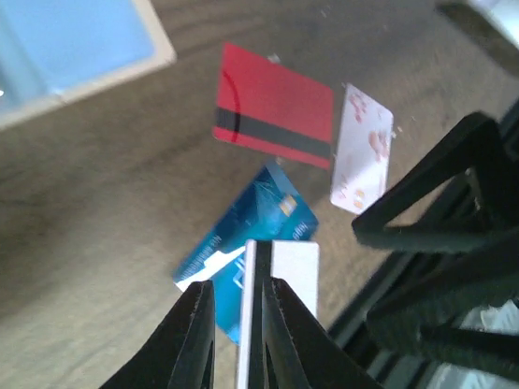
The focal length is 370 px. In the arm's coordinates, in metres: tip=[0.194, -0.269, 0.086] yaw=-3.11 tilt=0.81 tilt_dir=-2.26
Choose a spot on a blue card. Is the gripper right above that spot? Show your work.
Blue card: pixel (268, 211)
Where the gripper would land: (137, 270)
Offset right in the picture ≈ 0.072 m
Offset up in the picture ≈ 0.026 m
Picture right, in the arm's axes = (cos(yaw), sin(yaw)) = (cos(-3.11), sin(-3.11)) = (-1.000, -0.032)
Picture up, in the arm's axes = (-sin(yaw), cos(yaw)) = (0.032, -1.000)
Move = offset right × picture right + offset up × picture up = 0.072 × (-1.000, -0.032) + 0.026 × (0.032, -1.000) = (-0.071, -0.028) m
Goal = tip + move = (0.194, -0.269) + (-0.071, -0.028) = (0.123, -0.297) m
Distance to move = √((-0.071)² + (-0.028)²) = 0.076 m
Lined up (within 0.02 m)? 0.076 ≥ 0.02, so no
